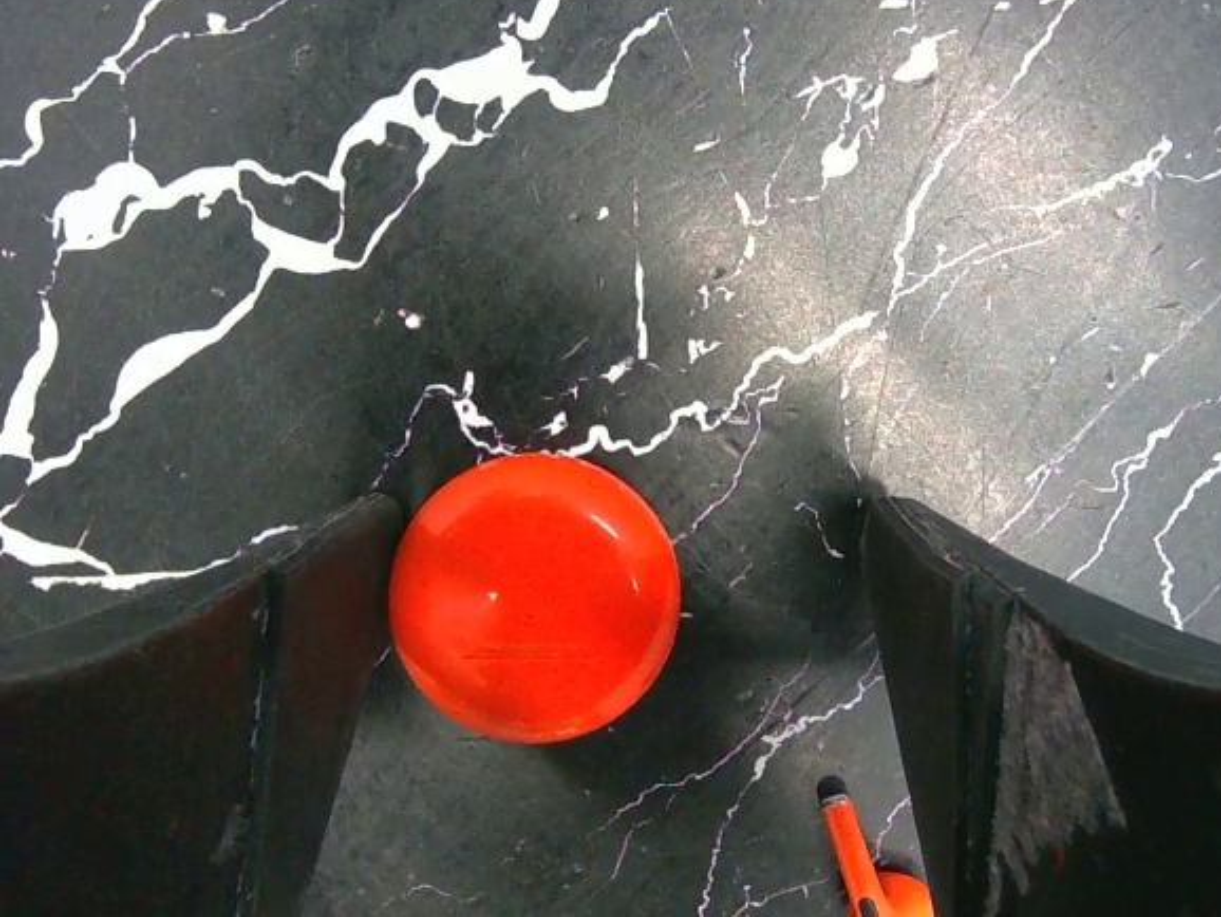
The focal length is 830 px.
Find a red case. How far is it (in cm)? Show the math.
Position in the image: (535, 599)
Edges: (389, 597), (681, 597)
Size in pixels = 681 − 389 = 292 px
Physical size ≈ 4.8 cm
Distance = focal length × physical size ÷ size in pixels = 830 × 4.8 ÷ 292 = 13.6 cm
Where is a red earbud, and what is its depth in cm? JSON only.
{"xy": [854, 844], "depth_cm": 15.4}
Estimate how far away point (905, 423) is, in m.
0.15
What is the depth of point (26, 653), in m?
0.08
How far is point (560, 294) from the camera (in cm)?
15.0
